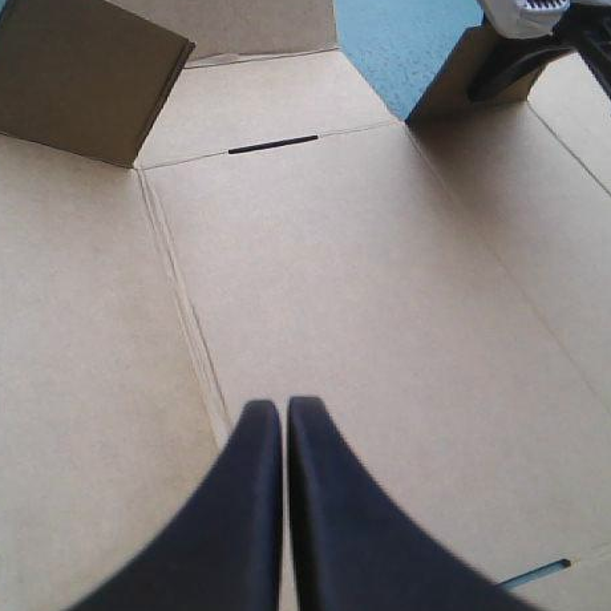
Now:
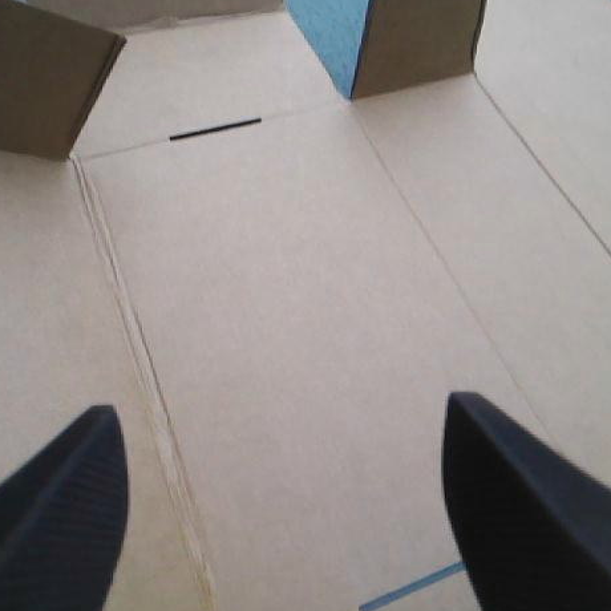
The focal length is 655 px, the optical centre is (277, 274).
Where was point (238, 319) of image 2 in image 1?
[295, 314]
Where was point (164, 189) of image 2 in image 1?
[222, 195]
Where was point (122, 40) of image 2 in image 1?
[192, 45]
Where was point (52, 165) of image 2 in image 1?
[116, 170]
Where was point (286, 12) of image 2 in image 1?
[339, 51]
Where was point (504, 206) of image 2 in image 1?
[565, 220]
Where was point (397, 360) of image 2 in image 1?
[462, 359]
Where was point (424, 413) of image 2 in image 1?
[493, 412]
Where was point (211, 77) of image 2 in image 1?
[270, 102]
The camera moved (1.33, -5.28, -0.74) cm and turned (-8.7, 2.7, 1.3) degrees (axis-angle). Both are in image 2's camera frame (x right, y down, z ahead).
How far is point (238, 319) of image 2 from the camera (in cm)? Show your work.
Match in image 1: (295, 314)
Lens distortion: small
With the camera's turn undone = (295, 314) rotated by (8.7, -2.7, -1.3) degrees = (264, 214)
Parallax in y = 214 - 319 = -105 px
Pixels from centre = 214 - 274 = -60 px
Depth = (focal length · move down - pixels from centre · move ahead) / parallax = (655 · (-5.28) - (-60) · (-0.74)) / (-105) = (-3458.4 - 44.4) / (-105) = -3502.8 / (-105) = 33.4 cm
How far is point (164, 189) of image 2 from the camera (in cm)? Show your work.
Match in image 1: (222, 195)
Lens distortion: small
With the camera's turn undone = (222, 195) rotated by (8.7, -2.7, -1.3) degrees = (186, 92)
Parallax in y = 92 - 189 = -97 px
Pixels from centre = 92 - 274 = -182 px
Depth = (focal length · move down - pixels from centre · move ahead) / parallax = (655 · (-5.28) - (-182) · (-0.74)) / (-97) = (-3458.4 - 134.68) / (-97) = -3593.08 / (-97) = 37.0 cm
